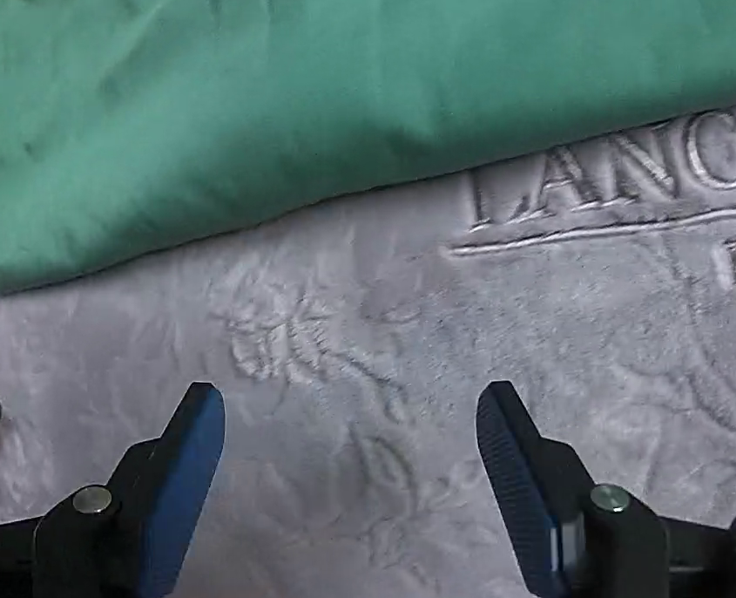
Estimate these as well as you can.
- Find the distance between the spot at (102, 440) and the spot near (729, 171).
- 12.1 inches.
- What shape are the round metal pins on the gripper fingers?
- Small circular discs
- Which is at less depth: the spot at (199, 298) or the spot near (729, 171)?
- The spot near (729, 171).
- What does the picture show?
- Two dark gripper fingers point toward a grey surface with raised lettering and a floral pattern, with smooth green fabric lying across the top.
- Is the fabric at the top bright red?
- No, the fabric at the top is green.
